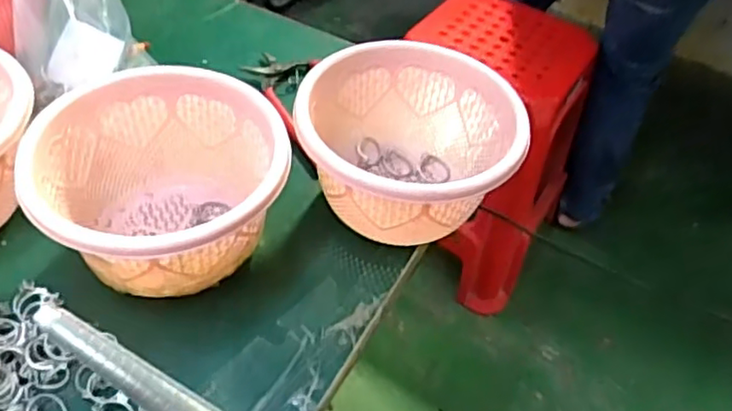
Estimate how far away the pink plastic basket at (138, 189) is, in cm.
40.2
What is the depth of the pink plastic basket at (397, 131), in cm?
44.2
